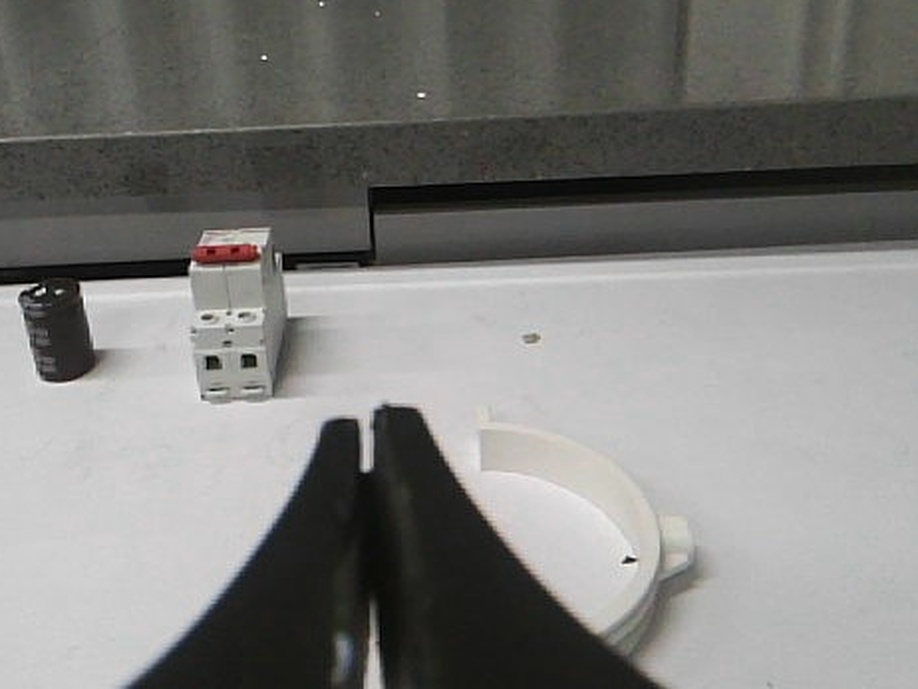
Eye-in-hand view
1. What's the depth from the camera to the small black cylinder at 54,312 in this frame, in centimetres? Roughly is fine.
49 cm
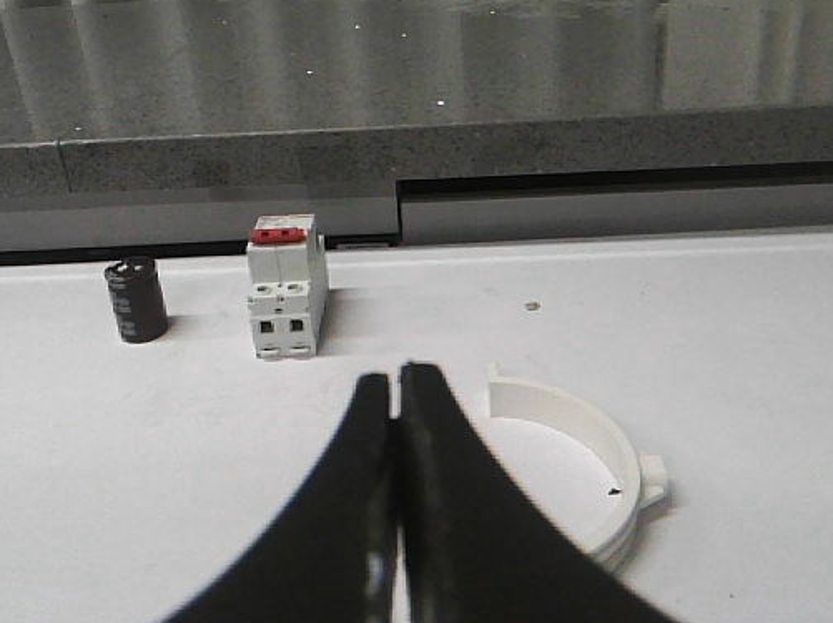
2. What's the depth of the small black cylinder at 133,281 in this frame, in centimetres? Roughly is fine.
49 cm
